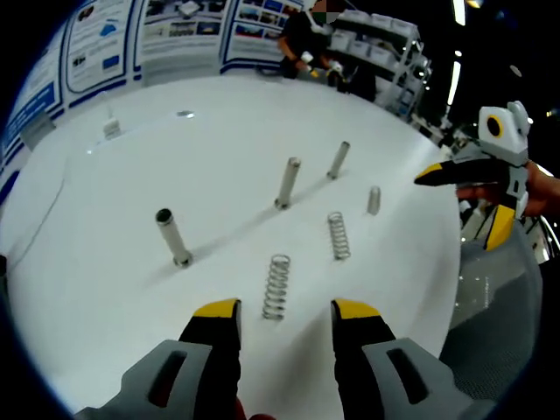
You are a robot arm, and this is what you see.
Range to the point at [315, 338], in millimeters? 117
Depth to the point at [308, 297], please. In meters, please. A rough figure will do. 0.14
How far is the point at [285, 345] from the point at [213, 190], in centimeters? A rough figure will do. 17
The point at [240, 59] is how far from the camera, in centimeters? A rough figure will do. 160
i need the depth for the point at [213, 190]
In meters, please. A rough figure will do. 0.20
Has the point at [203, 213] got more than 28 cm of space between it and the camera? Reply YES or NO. NO
